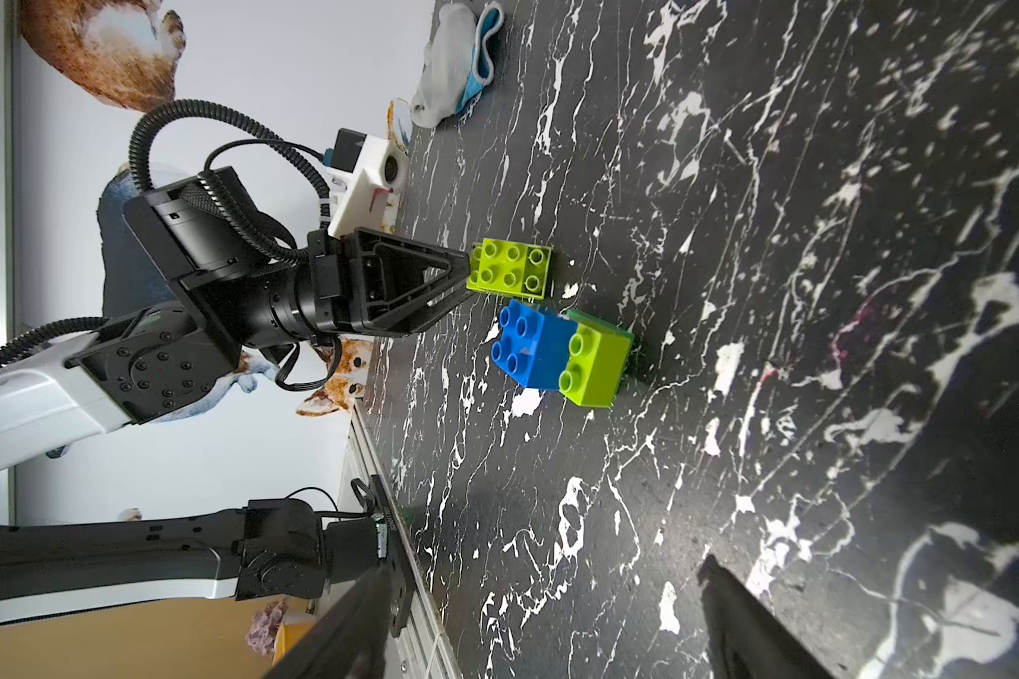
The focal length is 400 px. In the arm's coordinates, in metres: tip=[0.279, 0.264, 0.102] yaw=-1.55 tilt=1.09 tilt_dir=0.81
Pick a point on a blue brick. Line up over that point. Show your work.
Blue brick: at (530, 350)
Spot straight below the gripper: (748, 543)
Gap right in the image ≈ -0.059 m
Gap up in the image ≈ 0.070 m
Image right, in the arm's axes = (cos(yaw), sin(yaw)) = (cos(-1.55), sin(-1.55)) = (0.021, -1.000)
Image up, in the arm's axes = (-sin(yaw), cos(yaw)) = (1.000, 0.021)
Move = gap right · image right + gap up · image up = -0.059 · (0.021, -1.000) + 0.070 · (1.000, 0.021) = (0.069, 0.060) m
Goal = tip + move = (0.279, 0.264) + (0.069, 0.060) = (0.348, 0.324) m
Length of the move = √(0.069² + 0.060²) = 0.091 m
Lined up already (within 0.02 m)? 0.091 ≥ 0.02, so no
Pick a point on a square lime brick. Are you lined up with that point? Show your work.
Square lime brick: at (507, 265)
Spot straight below the gripper: (748, 543)
Gap right in the image ≈ -0.133 m
Gap up in the image ≈ 0.143 m
Image right, in the arm's axes = (cos(yaw), sin(yaw)) = (cos(-1.55), sin(-1.55)) = (0.021, -1.000)
Image up, in the arm's axes = (-sin(yaw), cos(yaw)) = (1.000, 0.021)
Move = gap right · image right + gap up · image up = -0.133 · (0.021, -1.000) + 0.143 · (1.000, 0.021) = (0.140, 0.136) m
Goal = tip + move = (0.279, 0.264) + (0.140, 0.136) = (0.419, 0.400) m
Length of the move = √(0.140² + 0.136²) = 0.195 m
Lined up (within 0.02 m)? 0.195 ≥ 0.02, so no
